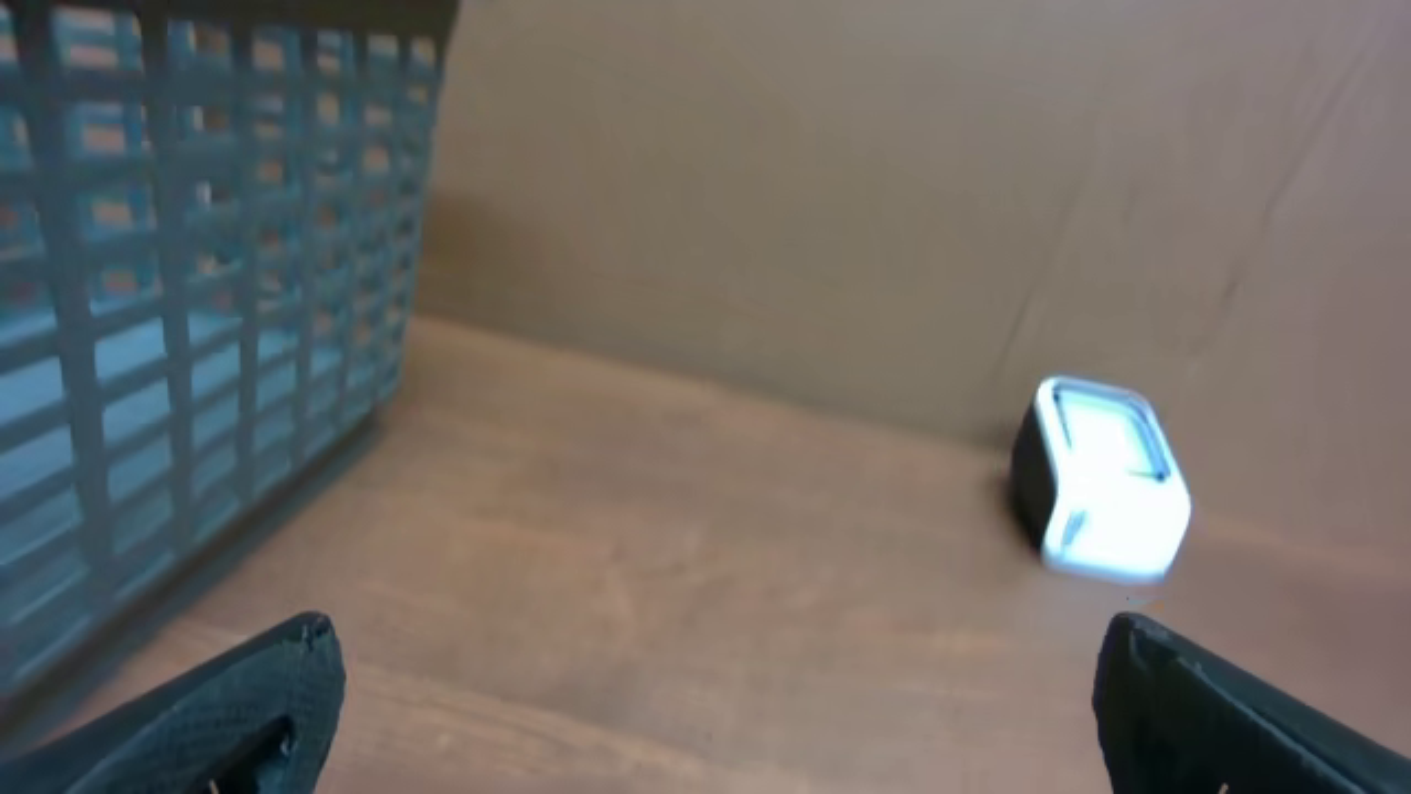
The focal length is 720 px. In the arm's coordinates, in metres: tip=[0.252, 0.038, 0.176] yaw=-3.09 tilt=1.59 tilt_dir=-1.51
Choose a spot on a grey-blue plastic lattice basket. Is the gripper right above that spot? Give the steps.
Grey-blue plastic lattice basket: pixel (217, 120)
Going straight down, the gripper lands: below the picture
Error right in the picture ≈ -0.172 m
Error up in the picture ≈ 0.180 m
Picture right, in the arm's axes = (cos(yaw), sin(yaw)) = (cos(-3.09), sin(-3.09)) = (-0.999, -0.052)
Picture up, in the arm's axes = (-sin(yaw), cos(yaw)) = (0.052, -0.999)
Move = error right * picture right + error up * picture up = -0.172 * (-0.999, -0.052) + 0.180 * (0.052, -0.999) = (0.181, -0.171) m
Goal = tip + move = (0.252, 0.038) + (0.181, -0.171) = (0.433, -0.133) m
Distance to move = sqrt(0.181^2 + (-0.171)^2) = 0.249 m
Lined up (within 0.02 m)? 0.249 >= 0.02, so no
